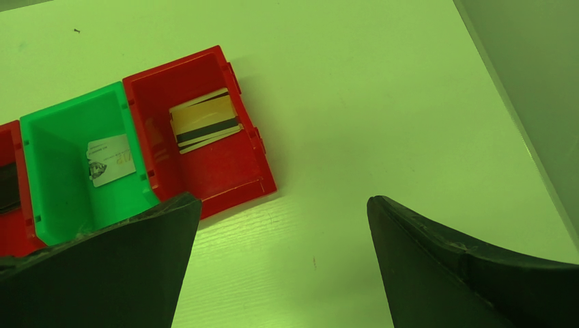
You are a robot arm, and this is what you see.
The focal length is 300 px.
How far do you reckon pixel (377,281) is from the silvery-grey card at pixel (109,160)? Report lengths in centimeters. I get 37.0 cm.
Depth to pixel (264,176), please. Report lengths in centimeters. It's roughly 32.9 cm from the lens.
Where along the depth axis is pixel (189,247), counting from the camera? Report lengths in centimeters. About 13.5 cm.
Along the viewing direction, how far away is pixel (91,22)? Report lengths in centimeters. Close to 45.9 cm.
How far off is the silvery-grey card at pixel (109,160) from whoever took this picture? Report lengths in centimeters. I'd estimate 38.6 cm.
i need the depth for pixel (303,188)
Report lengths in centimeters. Looks like 37.4 cm.
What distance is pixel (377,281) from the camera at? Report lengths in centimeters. Around 34.0 cm.
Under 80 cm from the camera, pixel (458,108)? Yep.
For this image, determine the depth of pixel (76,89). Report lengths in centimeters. It's 42.7 cm away.
